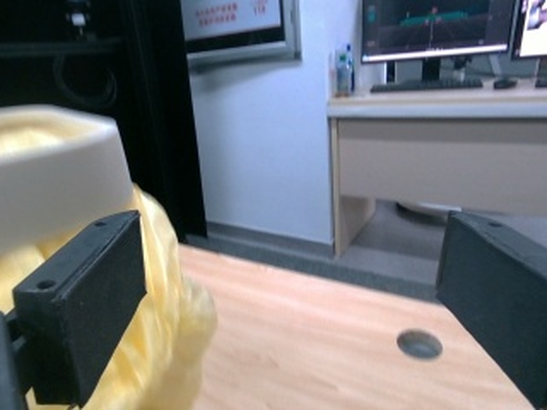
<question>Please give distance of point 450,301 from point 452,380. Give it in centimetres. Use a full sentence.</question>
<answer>Point 452,380 lies at a distance from point 450,301 of about 36.5 centimetres.</answer>
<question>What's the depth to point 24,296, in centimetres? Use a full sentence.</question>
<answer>The distance between the lens and point 24,296 is 6.0 centimetres.</answer>
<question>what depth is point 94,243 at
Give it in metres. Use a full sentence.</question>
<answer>The distance from the camera to point 94,243 is 0.079 metres.</answer>
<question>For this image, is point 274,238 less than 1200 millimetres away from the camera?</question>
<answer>nope</answer>
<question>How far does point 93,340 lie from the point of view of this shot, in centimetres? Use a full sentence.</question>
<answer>Point 93,340 appears at a camera distance of 7.1 centimetres.</answer>
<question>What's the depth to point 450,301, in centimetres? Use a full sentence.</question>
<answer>The depth of point 450,301 is 9.6 centimetres.</answer>
